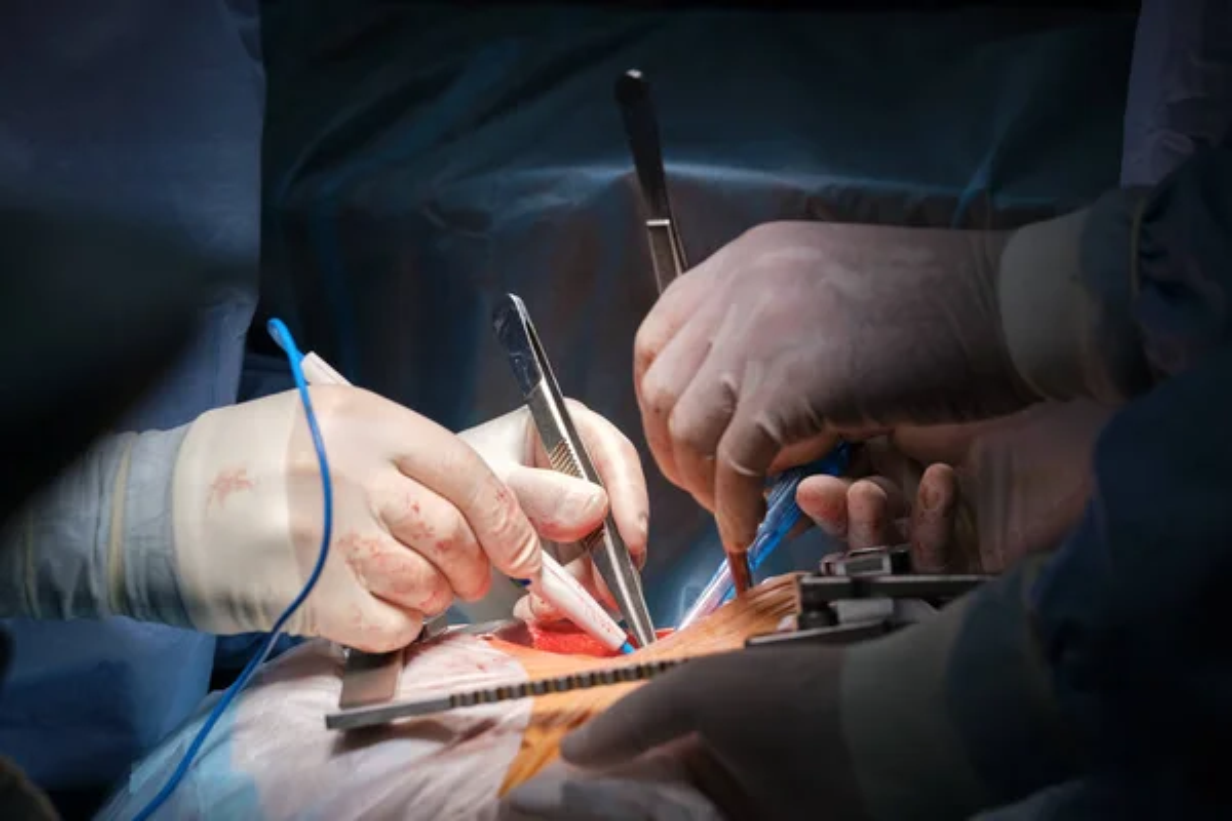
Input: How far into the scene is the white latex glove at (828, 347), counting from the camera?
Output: 59.6 cm.
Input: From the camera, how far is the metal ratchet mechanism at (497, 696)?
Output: 57.4 cm.
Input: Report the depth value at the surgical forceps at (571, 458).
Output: 70.9 cm.
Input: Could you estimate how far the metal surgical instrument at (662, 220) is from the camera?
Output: 68.1 cm.
